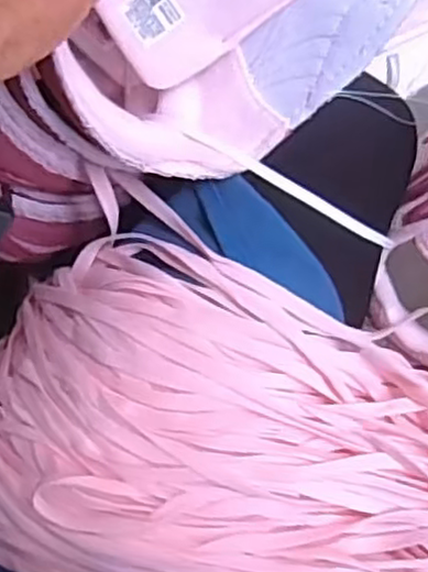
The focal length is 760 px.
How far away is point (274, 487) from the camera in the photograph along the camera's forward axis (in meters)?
0.35

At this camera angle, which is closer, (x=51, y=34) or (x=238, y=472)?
(x=51, y=34)

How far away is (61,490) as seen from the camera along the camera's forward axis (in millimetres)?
343

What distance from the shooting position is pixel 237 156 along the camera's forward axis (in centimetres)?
38.3

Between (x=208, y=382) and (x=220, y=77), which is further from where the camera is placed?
(x=220, y=77)

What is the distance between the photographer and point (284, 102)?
15.05 inches

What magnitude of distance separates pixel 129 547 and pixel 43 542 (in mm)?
40

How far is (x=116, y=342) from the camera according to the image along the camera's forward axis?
1.205ft

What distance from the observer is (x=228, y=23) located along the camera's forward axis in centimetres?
38.2

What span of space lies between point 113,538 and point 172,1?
255mm

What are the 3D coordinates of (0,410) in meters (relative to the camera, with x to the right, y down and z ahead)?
(-0.107, 0.062, 0.385)

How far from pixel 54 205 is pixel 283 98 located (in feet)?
0.49

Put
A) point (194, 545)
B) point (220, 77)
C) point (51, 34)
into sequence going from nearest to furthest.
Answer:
point (51, 34) < point (194, 545) < point (220, 77)

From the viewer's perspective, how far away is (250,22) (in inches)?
15.06

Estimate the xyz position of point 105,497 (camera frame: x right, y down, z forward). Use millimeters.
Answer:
(-49, 95, 344)

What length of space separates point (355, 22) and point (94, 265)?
7.24 inches

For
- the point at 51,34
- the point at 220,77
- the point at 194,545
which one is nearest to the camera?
the point at 51,34

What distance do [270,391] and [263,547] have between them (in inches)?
2.86

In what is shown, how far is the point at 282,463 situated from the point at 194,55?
0.687ft

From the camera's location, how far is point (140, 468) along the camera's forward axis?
35.1cm

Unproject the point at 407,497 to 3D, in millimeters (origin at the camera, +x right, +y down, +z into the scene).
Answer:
(95, 104, 372)

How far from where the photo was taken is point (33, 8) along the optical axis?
0.27 meters

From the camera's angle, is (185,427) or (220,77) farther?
(220,77)
